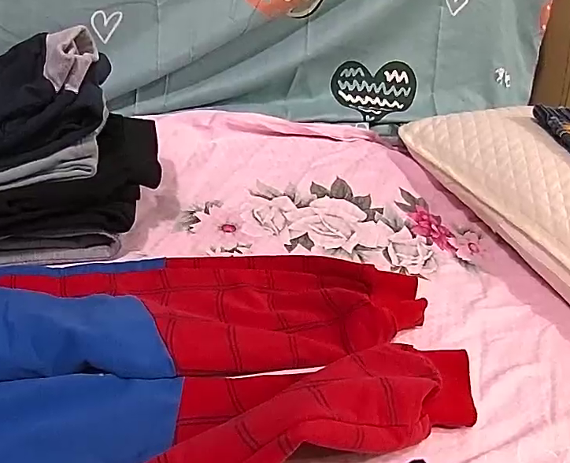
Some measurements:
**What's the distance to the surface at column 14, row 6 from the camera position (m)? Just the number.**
0.552

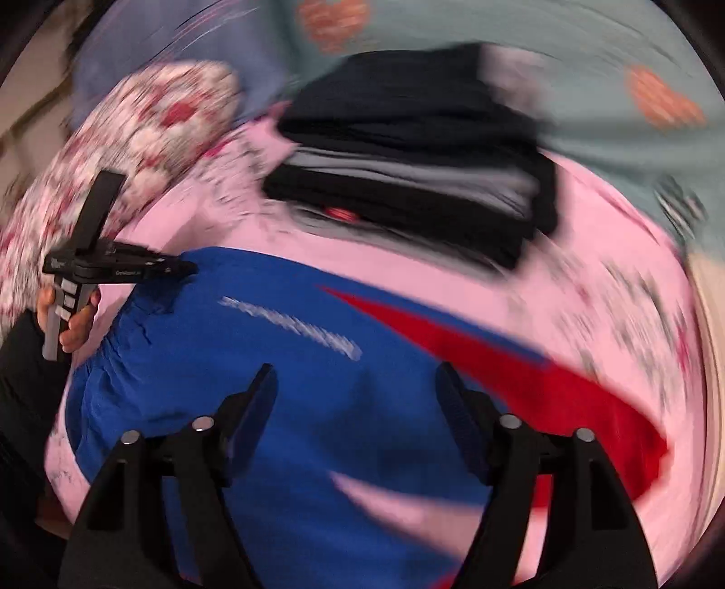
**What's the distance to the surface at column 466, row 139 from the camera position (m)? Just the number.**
0.159

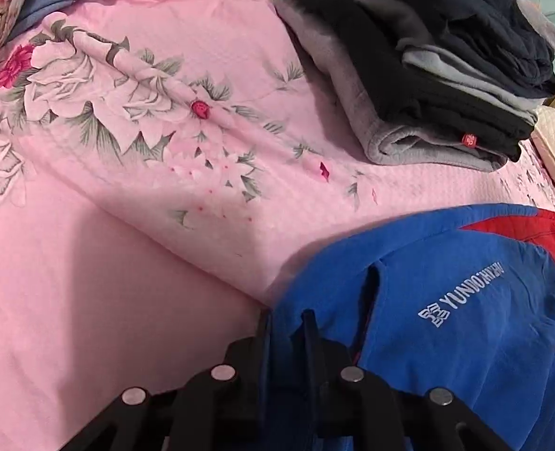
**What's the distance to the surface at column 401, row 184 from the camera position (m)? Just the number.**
0.213

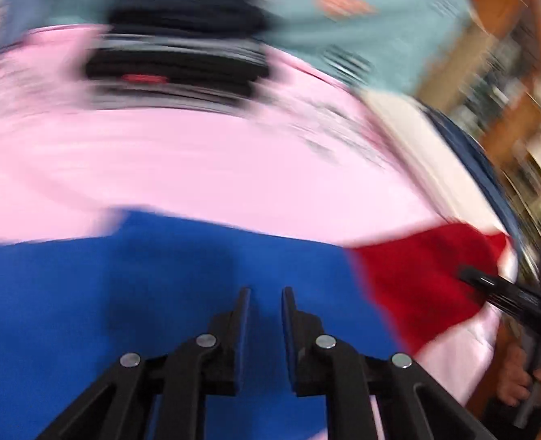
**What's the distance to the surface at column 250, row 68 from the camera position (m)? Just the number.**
0.291

